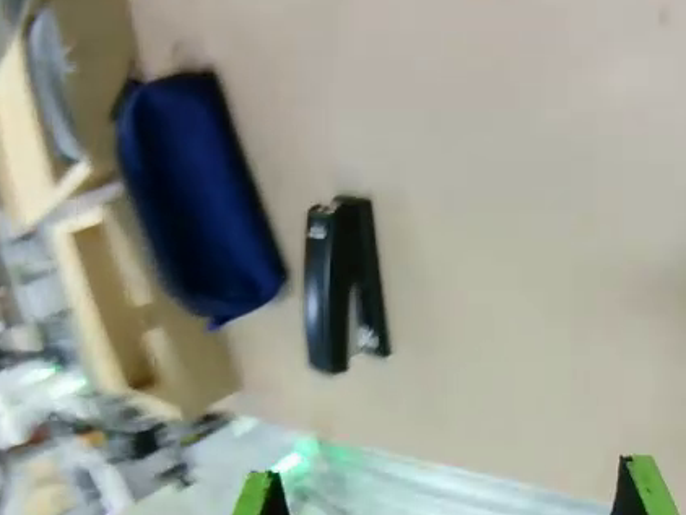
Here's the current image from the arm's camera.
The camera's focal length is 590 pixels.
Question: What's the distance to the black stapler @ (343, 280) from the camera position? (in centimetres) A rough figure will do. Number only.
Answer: 38

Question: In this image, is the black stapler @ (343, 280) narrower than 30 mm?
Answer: No.

